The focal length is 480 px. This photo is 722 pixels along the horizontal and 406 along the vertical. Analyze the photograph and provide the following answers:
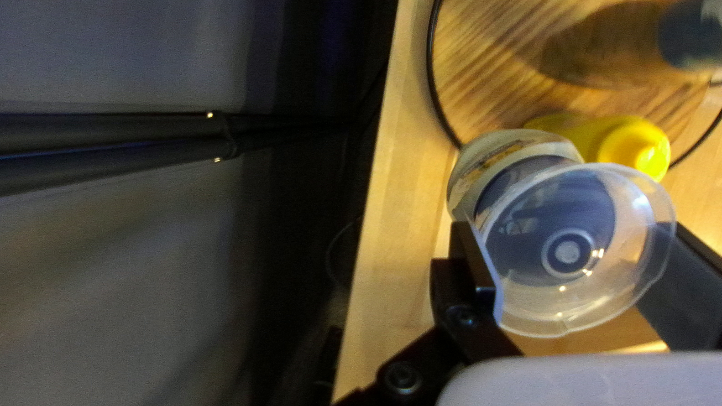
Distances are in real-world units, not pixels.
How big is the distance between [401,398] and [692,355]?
0.053 meters

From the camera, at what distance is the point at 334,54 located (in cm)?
92.4

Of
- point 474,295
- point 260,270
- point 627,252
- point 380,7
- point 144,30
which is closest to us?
point 474,295

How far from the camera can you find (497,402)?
0.237ft

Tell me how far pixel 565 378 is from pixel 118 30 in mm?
352

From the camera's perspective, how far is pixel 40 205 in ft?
0.895

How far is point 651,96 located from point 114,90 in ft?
1.364

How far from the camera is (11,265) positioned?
259mm

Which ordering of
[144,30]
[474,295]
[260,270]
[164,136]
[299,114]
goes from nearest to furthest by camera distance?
[474,295]
[144,30]
[164,136]
[260,270]
[299,114]

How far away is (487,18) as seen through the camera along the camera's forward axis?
398mm

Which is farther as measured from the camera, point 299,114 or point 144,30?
point 299,114

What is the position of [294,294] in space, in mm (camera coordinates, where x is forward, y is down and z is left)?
(898, 173, 125)

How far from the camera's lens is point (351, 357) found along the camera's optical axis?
1.619ft

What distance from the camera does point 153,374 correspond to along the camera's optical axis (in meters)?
0.421

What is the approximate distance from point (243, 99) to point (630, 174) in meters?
0.472

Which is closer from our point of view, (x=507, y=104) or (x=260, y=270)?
(x=507, y=104)

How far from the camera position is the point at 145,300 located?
394mm

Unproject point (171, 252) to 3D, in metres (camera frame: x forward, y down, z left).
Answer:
(0.426, 0.045, 0.168)

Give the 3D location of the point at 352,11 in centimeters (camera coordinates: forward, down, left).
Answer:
(98.6, -38.8, 1.8)

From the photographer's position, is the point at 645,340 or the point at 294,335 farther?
the point at 294,335

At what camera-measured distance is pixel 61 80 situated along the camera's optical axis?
0.286 m

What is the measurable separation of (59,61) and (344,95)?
836 mm

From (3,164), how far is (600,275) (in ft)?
0.917
